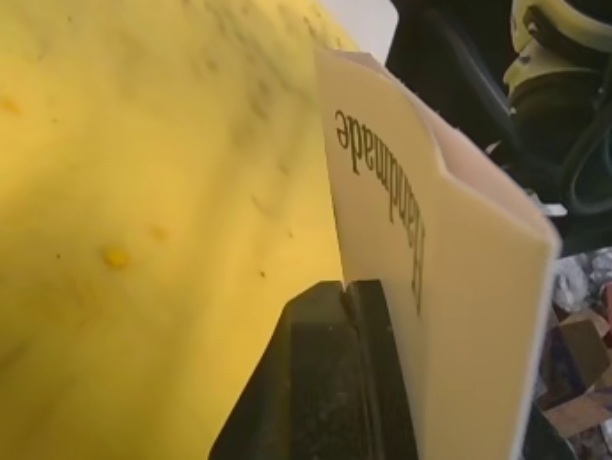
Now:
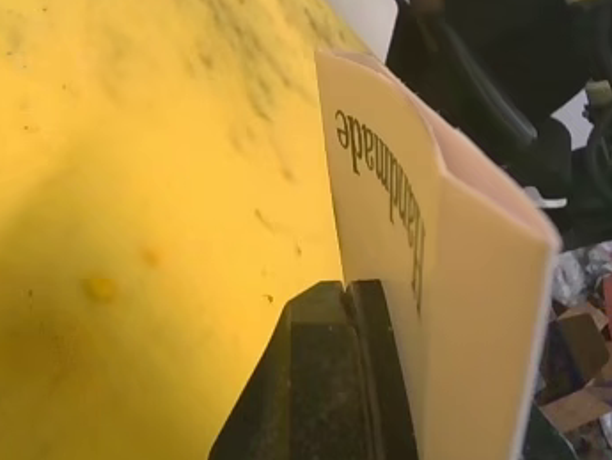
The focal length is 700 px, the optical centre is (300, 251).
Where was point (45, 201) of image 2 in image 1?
[70, 182]
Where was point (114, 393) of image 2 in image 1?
[127, 342]
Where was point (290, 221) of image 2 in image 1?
[284, 209]
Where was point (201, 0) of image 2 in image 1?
[207, 11]
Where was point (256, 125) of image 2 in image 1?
[255, 123]
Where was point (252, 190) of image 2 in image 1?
[250, 181]
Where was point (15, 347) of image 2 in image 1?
[46, 299]
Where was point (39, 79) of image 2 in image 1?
[65, 79]
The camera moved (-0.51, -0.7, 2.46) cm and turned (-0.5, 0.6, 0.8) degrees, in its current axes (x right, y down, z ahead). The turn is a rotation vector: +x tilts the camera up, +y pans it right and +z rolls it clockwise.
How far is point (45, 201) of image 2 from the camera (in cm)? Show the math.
Match in image 1: (70, 182)
Lens distortion: small
Without the rotation = (70, 182) rotated by (0.5, -0.6, -0.8) degrees = (61, 179)
Parallax in y = 179 - 201 = -22 px
Pixels from centre = 179 - 251 = -72 px
Depth = (focal length · move down - pixels from centre · move ahead) / parallax = (700 · (-0.7) - (-72) · 2.46) / (-22) = (-490 - (-177.12)) / (-22) = -312.88 / (-22) = 14.2 cm
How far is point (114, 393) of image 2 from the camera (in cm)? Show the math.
Match in image 1: (127, 342)
Lens distortion: small
Without the rotation = (127, 342) rotated by (0.5, -0.6, -0.8) degrees = (121, 338)
Parallax in y = 338 - 393 = -55 px
Pixels from centre = 338 - 251 = 87 px
Depth = (focal length · move down - pixels from centre · move ahead) / parallax = (700 · (-0.7) - 87 · 2.46) / (-55) = (-490 - 214.02) / (-55) = -704.02 / (-55) = 12.8 cm
